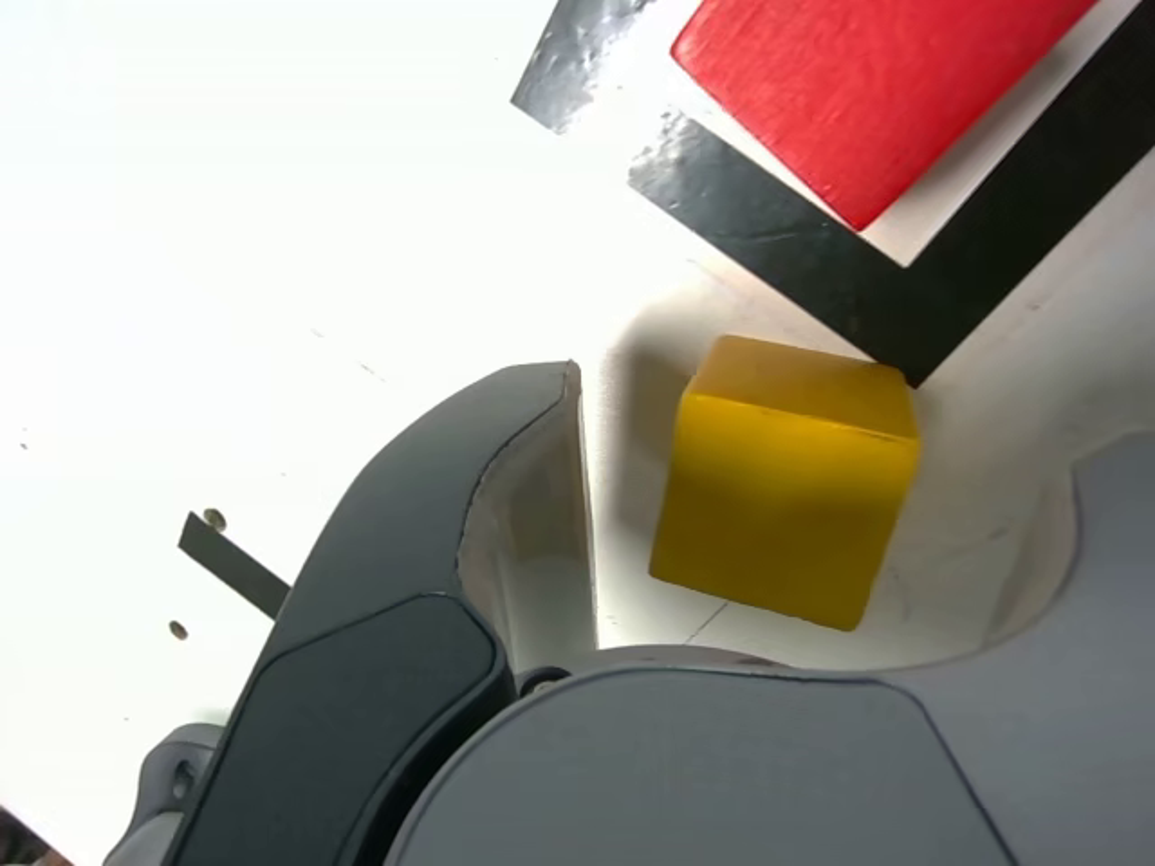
[request] Width across the matte yellow cube @ (x=796, y=441), please.
a: 131 mm b: 39 mm c: 58 mm d: 87 mm
[reply] b: 39 mm
[request] Is the narrow black strip @ (x=203, y=542) farther from the camera than the matte yellow cube @ (x=796, y=441), or is it the other way around?
a: the matte yellow cube b: the narrow black strip
[reply] b: the narrow black strip
[request] From the matte yellow cube @ (x=796, y=441), how far is the narrow black strip @ (x=203, y=542)?
a: 212 mm b: 299 mm
[reply] a: 212 mm
